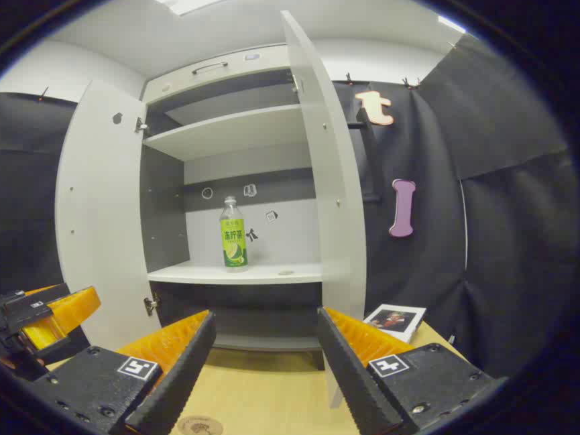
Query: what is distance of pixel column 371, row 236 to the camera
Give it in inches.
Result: 35.0 in.
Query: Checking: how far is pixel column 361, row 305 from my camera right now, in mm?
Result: 179 mm.
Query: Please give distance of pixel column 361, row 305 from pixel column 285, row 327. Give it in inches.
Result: 20.8 in.
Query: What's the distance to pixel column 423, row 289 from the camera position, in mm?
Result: 848 mm.
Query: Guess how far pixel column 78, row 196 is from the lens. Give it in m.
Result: 0.268 m.
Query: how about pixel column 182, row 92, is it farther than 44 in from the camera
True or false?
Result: False.
